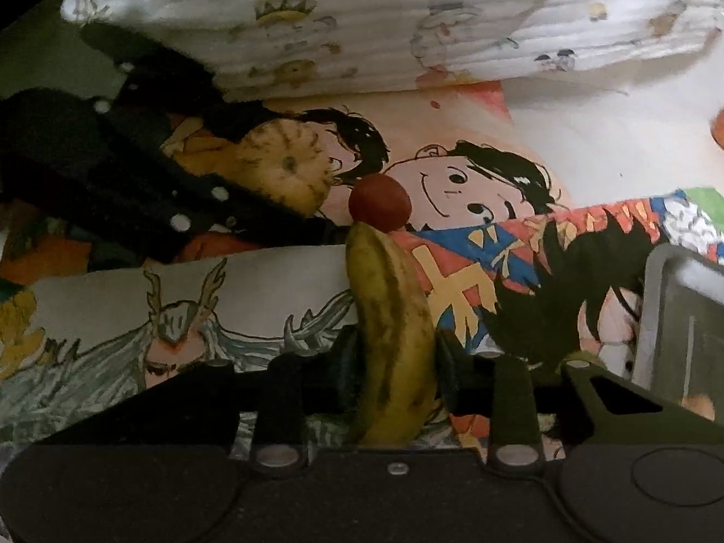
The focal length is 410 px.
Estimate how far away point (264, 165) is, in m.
0.185
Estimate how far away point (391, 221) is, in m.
0.204
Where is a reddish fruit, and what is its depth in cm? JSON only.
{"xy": [379, 202], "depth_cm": 20.2}
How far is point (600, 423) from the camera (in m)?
0.062
